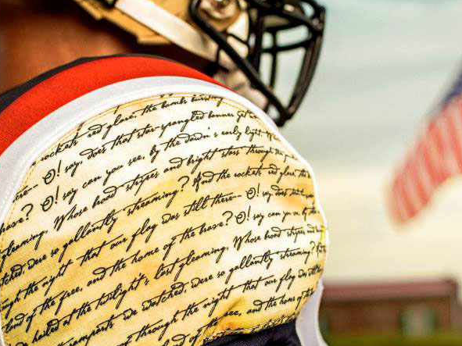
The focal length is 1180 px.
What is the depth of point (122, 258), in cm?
79.0
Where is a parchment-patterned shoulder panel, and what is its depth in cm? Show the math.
Pixel: (154, 239)
Edges: (1, 316), (304, 166)
Size in pixels = sqrt((304 - 1)^2 + (316 - 166)^2) = 338 px
Real size ≈ 22.9 cm
Distance = focal length * real size / size in pixels = 1180 * 22.9 / 338 = 79.9 cm
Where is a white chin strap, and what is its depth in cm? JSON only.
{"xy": [161, 20], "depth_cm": 102.7}
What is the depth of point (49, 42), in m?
1.01
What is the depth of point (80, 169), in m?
0.80
